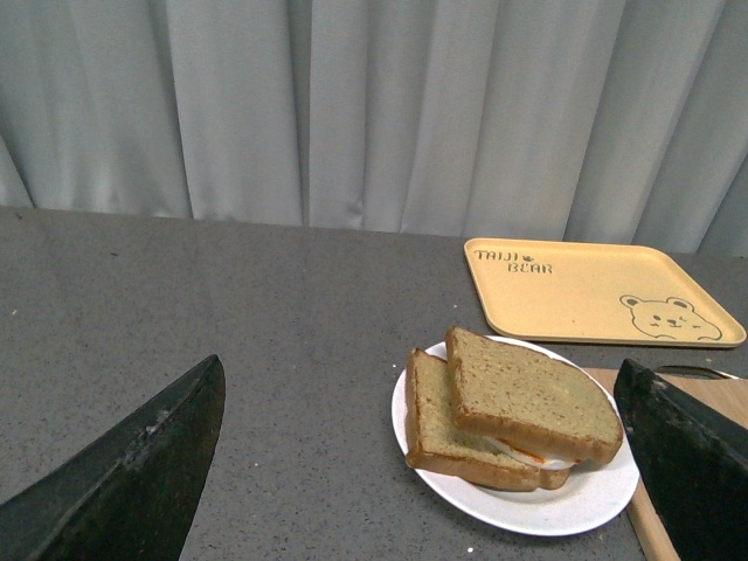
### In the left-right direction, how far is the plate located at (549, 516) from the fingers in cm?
11.5 right

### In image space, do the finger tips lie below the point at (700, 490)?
no

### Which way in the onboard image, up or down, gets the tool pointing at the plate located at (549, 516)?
down

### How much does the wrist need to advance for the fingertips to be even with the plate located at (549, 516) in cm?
12.4

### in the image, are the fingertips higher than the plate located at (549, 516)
yes

